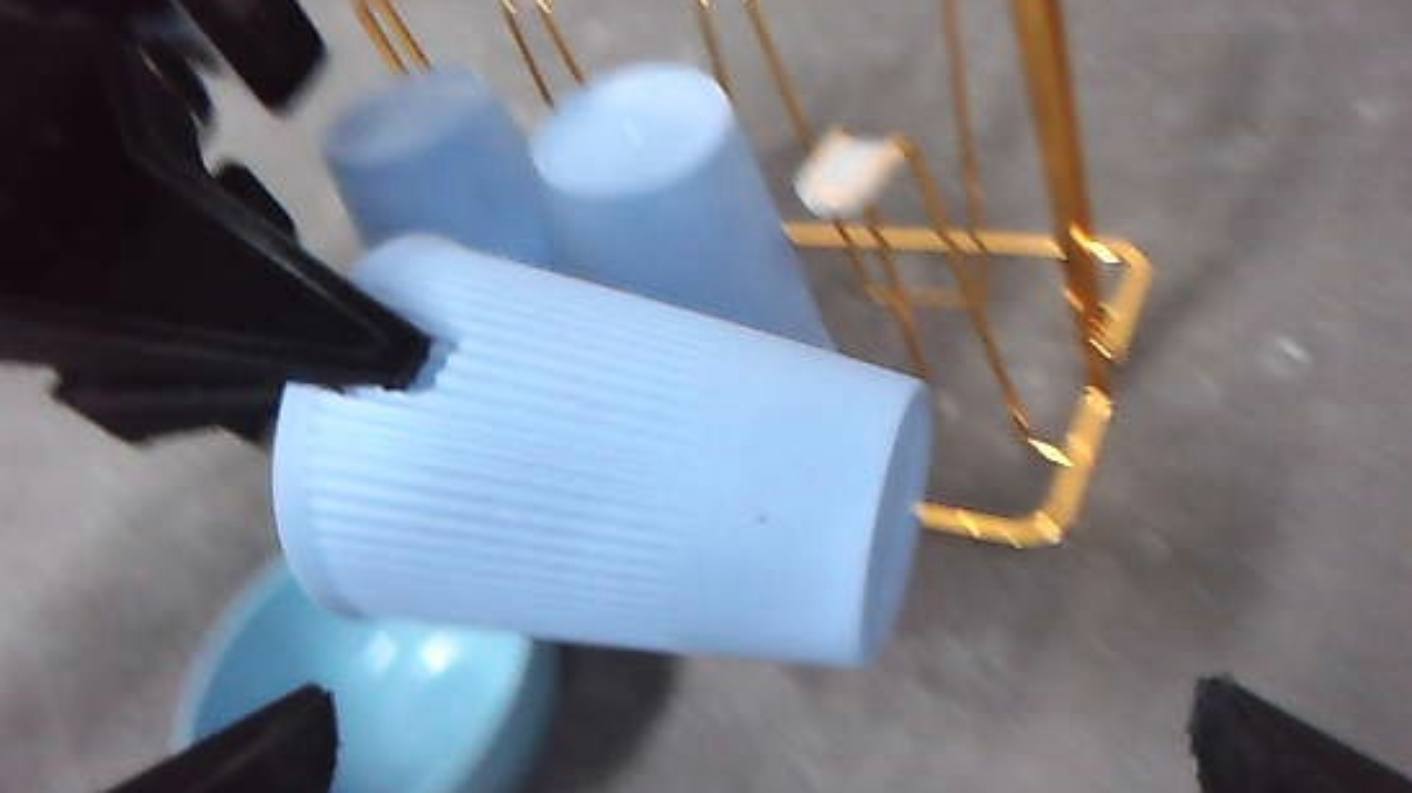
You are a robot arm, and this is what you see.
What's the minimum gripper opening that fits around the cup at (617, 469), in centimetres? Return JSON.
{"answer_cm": 6.8}
